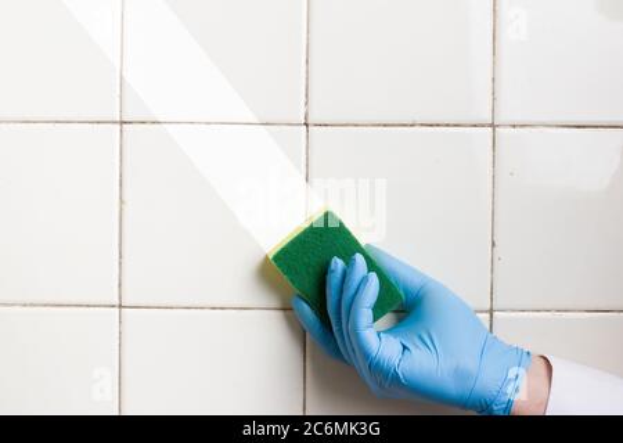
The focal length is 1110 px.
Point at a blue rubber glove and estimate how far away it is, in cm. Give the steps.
Pixel: (417, 341)
Edges: (295, 296), (517, 391)
Size in the image = √((517 − 295)² + (391 − 296)²) = 241 px
Real size ≈ 18.9 cm
Distance = focal length × real size ÷ size in the image = 1110 × 18.9 ÷ 241 = 87.0 cm
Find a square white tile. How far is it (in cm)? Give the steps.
Pixel: (416, 197)
Edges: (319, 128), (489, 254)
Size in the image = √((489 − 319)² + (254 − 128)²) = 212 px
Real size ≈ 17.2 cm
Distance = focal length × real size ÷ size in the image = 1110 × 17.2 ÷ 212 = 90.1 cm
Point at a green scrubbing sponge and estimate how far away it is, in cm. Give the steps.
Pixel: (317, 258)
Edges: (284, 240), (399, 302)
Size in the image = √((399 − 284)² + (302 − 240)²) = 131 px
Real size ≈ 10.3 cm
Distance = focal length × real size ÷ size in the image = 1110 × 10.3 ÷ 131 = 87.3 cm
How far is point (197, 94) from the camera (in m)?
0.901
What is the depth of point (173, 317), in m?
0.909
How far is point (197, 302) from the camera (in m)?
0.908
